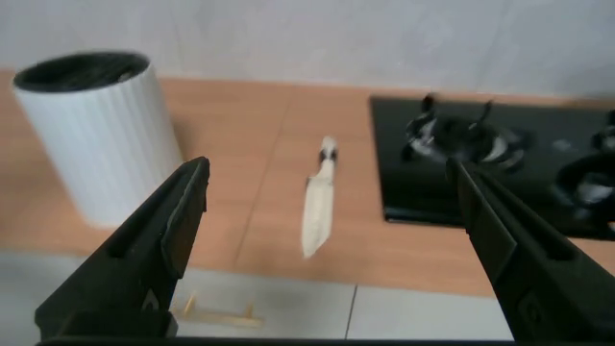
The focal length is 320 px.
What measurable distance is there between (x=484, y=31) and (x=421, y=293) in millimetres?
610

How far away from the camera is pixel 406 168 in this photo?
526 mm

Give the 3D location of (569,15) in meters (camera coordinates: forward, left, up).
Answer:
(0.646, -0.552, 0.320)

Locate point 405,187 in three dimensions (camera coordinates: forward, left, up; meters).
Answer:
(0.492, -0.160, -0.028)

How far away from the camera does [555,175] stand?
0.513 m

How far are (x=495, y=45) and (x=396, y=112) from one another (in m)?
0.295

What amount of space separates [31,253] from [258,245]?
29.1 centimetres

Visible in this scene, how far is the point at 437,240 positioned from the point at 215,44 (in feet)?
2.237

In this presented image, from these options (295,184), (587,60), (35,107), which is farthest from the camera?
(587,60)

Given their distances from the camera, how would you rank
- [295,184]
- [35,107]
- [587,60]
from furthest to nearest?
[587,60]
[295,184]
[35,107]

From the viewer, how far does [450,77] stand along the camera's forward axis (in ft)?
2.506

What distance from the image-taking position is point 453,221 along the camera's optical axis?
43.4 centimetres

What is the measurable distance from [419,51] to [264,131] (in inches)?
16.58

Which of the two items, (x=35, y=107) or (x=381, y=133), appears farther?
(x=381, y=133)

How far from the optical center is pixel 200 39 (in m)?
0.787

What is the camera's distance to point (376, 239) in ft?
1.401

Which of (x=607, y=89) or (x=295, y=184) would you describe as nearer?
(x=295, y=184)

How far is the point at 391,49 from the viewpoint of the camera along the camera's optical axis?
2.428 ft

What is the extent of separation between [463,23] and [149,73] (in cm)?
64.5

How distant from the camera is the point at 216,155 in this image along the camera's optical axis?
1.834ft

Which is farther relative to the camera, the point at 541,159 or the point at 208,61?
the point at 208,61

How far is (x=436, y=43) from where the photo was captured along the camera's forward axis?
0.719 metres

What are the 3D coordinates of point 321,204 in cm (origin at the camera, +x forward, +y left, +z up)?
(46.0, -2.5, -4.9)
